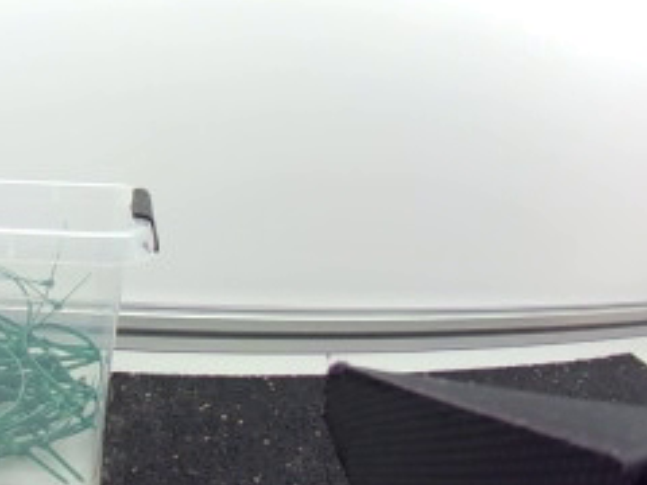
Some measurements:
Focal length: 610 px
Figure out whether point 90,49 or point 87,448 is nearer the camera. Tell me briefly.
Depth-wise, of point 87,448 and point 90,49, the nearer is point 87,448.
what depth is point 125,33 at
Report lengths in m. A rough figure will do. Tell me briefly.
Point 125,33 appears at a camera distance of 0.55 metres.
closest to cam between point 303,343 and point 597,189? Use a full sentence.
For point 303,343 versus point 597,189, closer to the camera is point 303,343.
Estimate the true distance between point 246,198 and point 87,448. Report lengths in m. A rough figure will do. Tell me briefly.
As the crow flies, point 246,198 to point 87,448 is 0.35 metres.
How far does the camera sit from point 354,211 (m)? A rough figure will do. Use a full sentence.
The distance between the camera and point 354,211 comes out to 0.67 metres.
